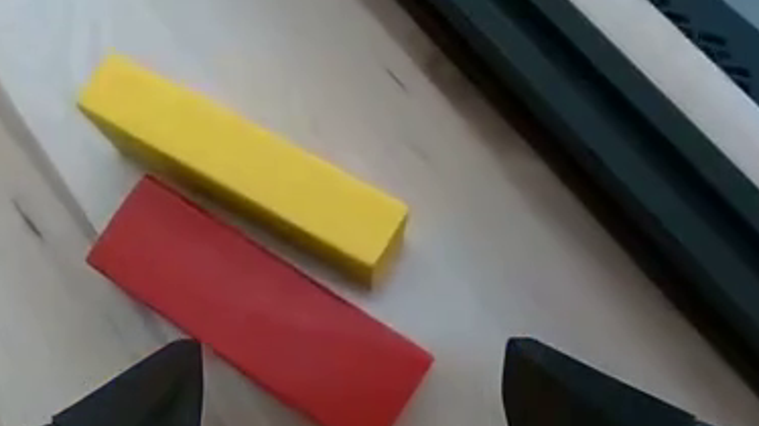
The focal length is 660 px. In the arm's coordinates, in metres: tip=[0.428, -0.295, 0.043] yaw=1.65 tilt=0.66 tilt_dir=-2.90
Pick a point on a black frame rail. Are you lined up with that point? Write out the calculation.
Black frame rail: at (583, 112)
Going straight down, the gripper lands at: (354, 385)
Error right in the image ~ 0.051 m
Error up in the image ~ 0.055 m
Image right, in the arm's axes = (cos(yaw), sin(yaw)) = (cos(1.65), sin(1.65)) = (-0.079, 0.997)
Image up, in the arm's axes = (-sin(yaw), cos(yaw)) = (-0.997, -0.079)
Move = error right * image right + error up * image up = 0.051 * (-0.079, 0.997) + 0.055 * (-0.997, -0.079) = (-0.059, 0.047) m
New position = tip + move = (0.428, -0.295) + (-0.059, 0.047) = (0.369, -0.248) m
Distance to move = sqrt((-0.059)**2 + 0.047**2) = 0.075 m
Lined up (within 0.02 m)? 0.075 >= 0.02, so no
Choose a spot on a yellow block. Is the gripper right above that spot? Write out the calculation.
Yellow block: at (244, 167)
Going straight down, the gripper lands at: (354, 385)
Error right in the image ~ -0.021 m
Error up in the image ~ 0.043 m
Image right, in the arm's axes = (cos(yaw), sin(yaw)) = (cos(1.65), sin(1.65)) = (-0.079, 0.997)
Image up, in the arm's axes = (-sin(yaw), cos(yaw)) = (-0.997, -0.079)
Move = error right * image right + error up * image up = -0.021 * (-0.079, 0.997) + 0.043 * (-0.997, -0.079) = (-0.041, -0.024) m
New position = tip + move = (0.428, -0.295) + (-0.041, -0.024) = (0.387, -0.319) m
Distance to move = sqrt((-0.041)**2 + (-0.024)**2) = 0.048 m
Lined up (within 0.02 m)? 0.048 >= 0.02, so no
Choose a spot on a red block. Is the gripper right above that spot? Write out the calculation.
Red block: at (260, 339)
Going straight down, the gripper lands at: (354, 385)
Error right in the image ~ -0.019 m
Error up in the image ~ 0.010 m
Image right, in the arm's axes = (cos(yaw), sin(yaw)) = (cos(1.65), sin(1.65)) = (-0.079, 0.997)
Image up, in the arm's axes = (-sin(yaw), cos(yaw)) = (-0.997, -0.079)
Move = error right * image right + error up * image up = -0.019 * (-0.079, 0.997) + 0.010 * (-0.997, -0.079) = (-0.008, -0.020) m
New position = tip + move = (0.428, -0.295) + (-0.008, -0.020) = (0.420, -0.315) m
Distance to move = sqrt((-0.008)**2 + (-0.020)**2) = 0.022 m
Lined up (within 0.02 m)? 0.022 >= 0.02, so no
